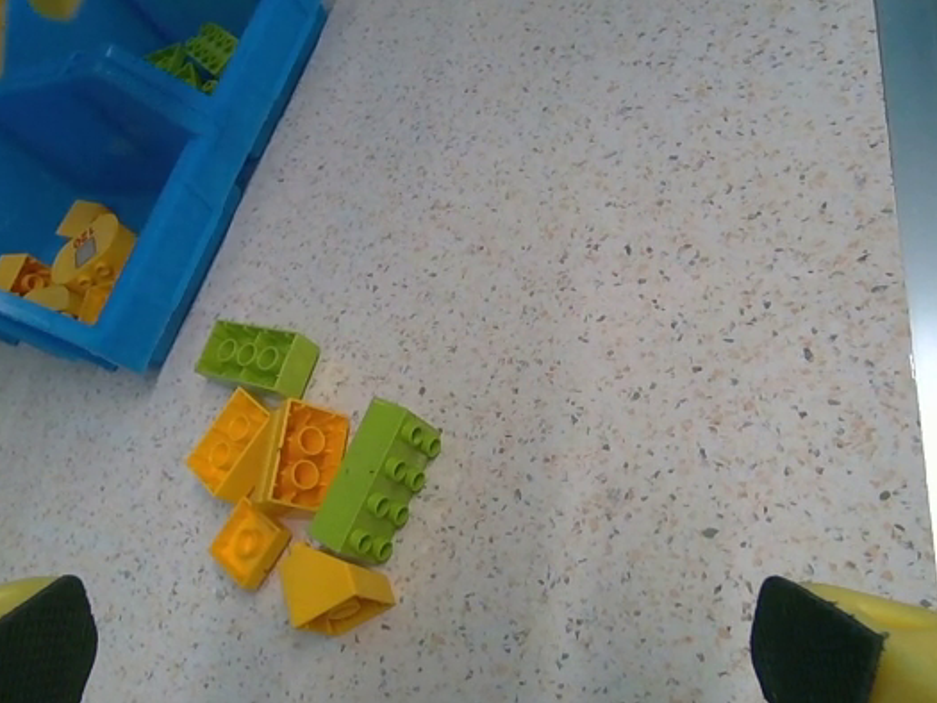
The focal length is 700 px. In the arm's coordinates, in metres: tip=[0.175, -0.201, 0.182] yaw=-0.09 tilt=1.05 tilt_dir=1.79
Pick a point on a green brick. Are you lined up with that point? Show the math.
Green brick: pixel (256, 357)
Where the gripper would land if lowered straight down: (676, 690)
Offset right in the picture ≈ -0.176 m
Offset up in the picture ≈ 0.157 m
Picture right, in the arm's axes = (cos(yaw), sin(yaw)) = (cos(-0.09), sin(-0.09)) = (0.996, -0.090)
Picture up, in the arm's axes = (-sin(yaw), cos(yaw)) = (0.090, 0.996)
Move = offset right * picture right + offset up * picture up = -0.176 * (0.996, -0.090) + 0.157 * (0.090, 0.996) = (-0.161, 0.172) m
New position = tip + move = (0.175, -0.201) + (-0.161, 0.172) = (0.014, -0.029) m
Length of the move = sqrt((-0.161)^2 + 0.172^2) = 0.236 m
Lined up (within 0.02 m)? 0.236 >= 0.02, so no
